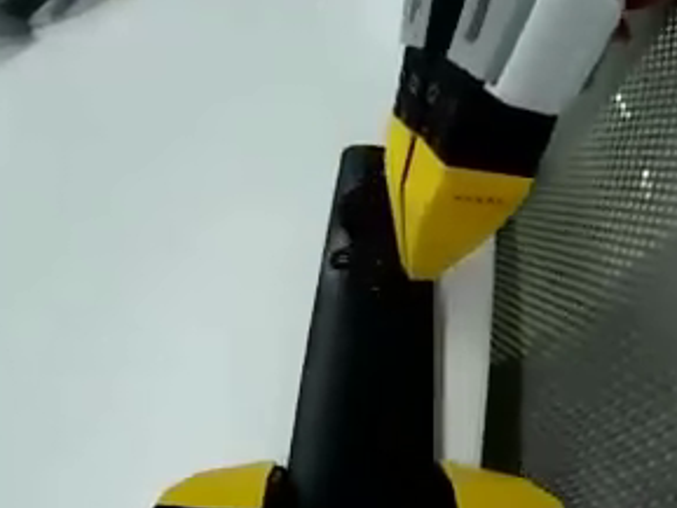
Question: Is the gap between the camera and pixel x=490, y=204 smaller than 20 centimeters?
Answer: yes

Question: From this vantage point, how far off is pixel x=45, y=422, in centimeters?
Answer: 14 centimeters

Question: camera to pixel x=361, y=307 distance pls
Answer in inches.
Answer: 6 inches

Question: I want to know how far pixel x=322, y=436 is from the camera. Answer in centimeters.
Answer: 13 centimeters

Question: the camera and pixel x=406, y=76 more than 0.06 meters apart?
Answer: yes

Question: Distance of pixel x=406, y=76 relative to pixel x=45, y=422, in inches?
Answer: 6 inches

